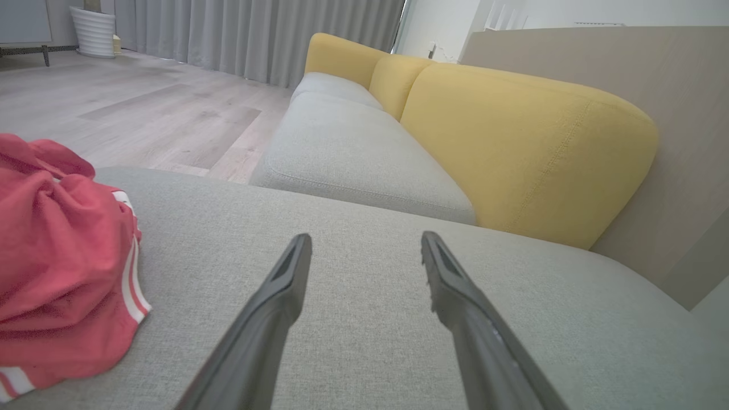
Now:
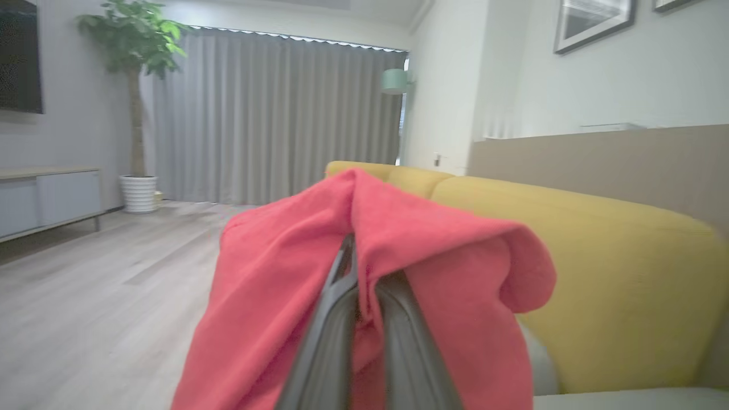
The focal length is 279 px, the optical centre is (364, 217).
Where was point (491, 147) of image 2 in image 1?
[487, 37]
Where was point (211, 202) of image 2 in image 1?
[178, 60]
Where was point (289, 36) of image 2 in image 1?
out of view
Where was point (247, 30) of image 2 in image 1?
out of view
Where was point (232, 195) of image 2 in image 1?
[202, 56]
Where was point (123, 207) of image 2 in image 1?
[76, 47]
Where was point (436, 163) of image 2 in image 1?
[430, 54]
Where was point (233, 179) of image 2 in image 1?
[204, 36]
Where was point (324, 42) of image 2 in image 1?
out of view
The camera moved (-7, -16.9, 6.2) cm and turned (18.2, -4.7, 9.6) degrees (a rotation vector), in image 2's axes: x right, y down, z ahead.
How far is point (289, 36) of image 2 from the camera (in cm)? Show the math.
In image 1: out of view, so can't triangulate
Depth by eye ≈ 333.5 cm
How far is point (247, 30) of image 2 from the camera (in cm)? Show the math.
In image 1: out of view, so can't triangulate
Depth by eye ≈ 325.7 cm
